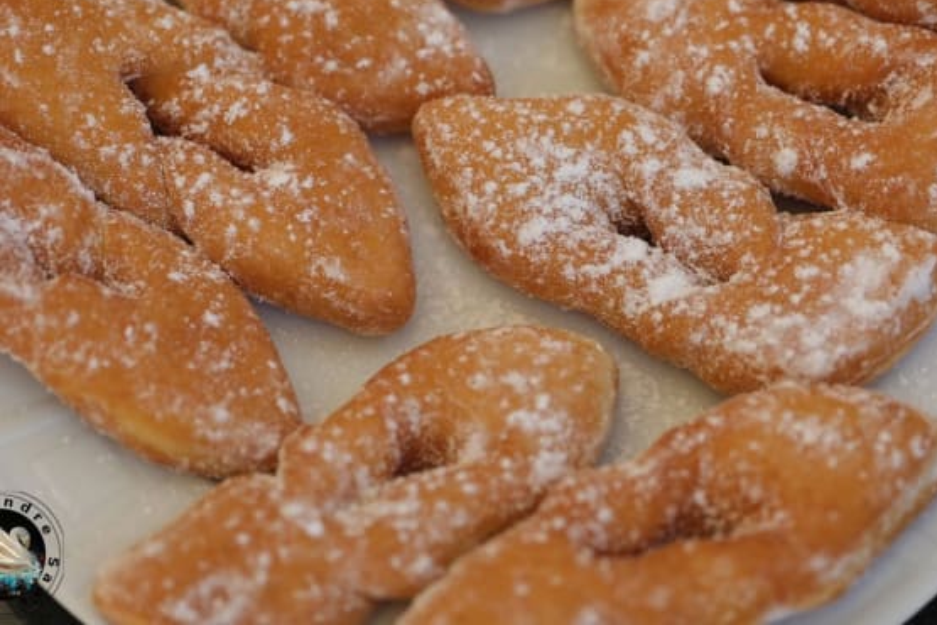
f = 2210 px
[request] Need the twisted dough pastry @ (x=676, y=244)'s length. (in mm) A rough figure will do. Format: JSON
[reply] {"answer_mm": 100}
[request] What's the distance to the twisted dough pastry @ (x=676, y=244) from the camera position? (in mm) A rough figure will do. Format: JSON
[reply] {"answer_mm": 407}
